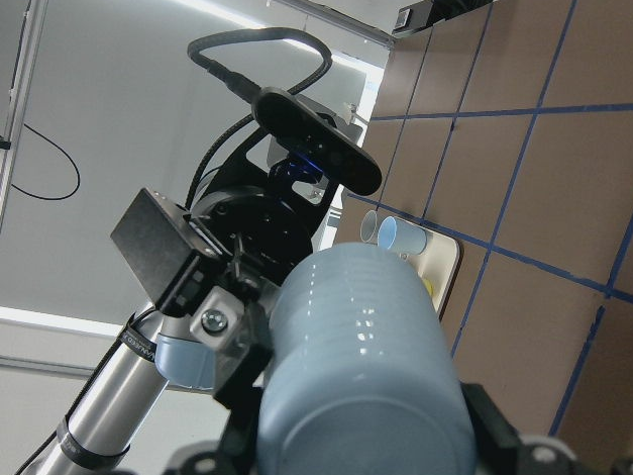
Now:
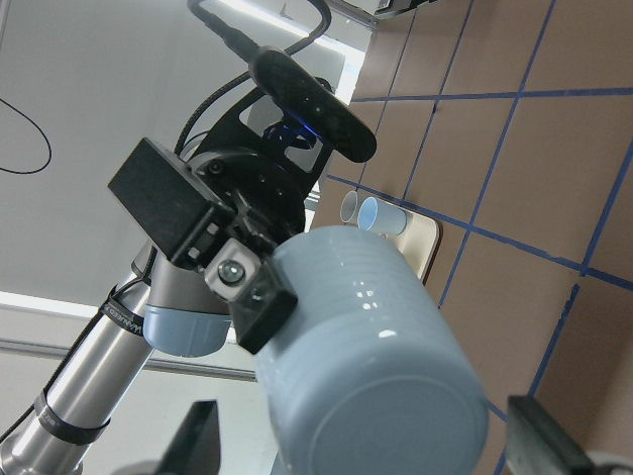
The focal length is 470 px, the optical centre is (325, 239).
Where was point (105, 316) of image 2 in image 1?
[123, 344]
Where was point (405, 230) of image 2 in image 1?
[425, 250]
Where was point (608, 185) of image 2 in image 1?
[631, 203]
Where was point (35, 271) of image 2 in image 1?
[67, 293]
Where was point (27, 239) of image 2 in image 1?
[59, 262]
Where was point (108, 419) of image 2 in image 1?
[128, 446]
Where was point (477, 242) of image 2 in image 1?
[498, 262]
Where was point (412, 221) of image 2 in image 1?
[432, 241]
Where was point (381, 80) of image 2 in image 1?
[399, 98]
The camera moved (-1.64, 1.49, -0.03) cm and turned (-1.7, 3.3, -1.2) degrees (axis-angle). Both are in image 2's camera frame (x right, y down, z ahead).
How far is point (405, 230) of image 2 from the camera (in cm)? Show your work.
In image 1: (425, 250)
Lens distortion: small
Without the rotation = (425, 250) rotated by (1.7, -3.3, 1.2) degrees = (397, 238)
Parallax in x = 397 − 405 = -8 px, too small to triangulate
Depth by eye ≈ 100.4 cm
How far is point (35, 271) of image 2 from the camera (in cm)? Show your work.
In image 1: (67, 293)
Lens distortion: small
Without the rotation = (67, 293) rotated by (1.7, -3.3, 1.2) degrees = (30, 275)
Parallax in x = 30 − 35 = -5 px, too small to triangulate
Depth by eye ≈ 169.4 cm
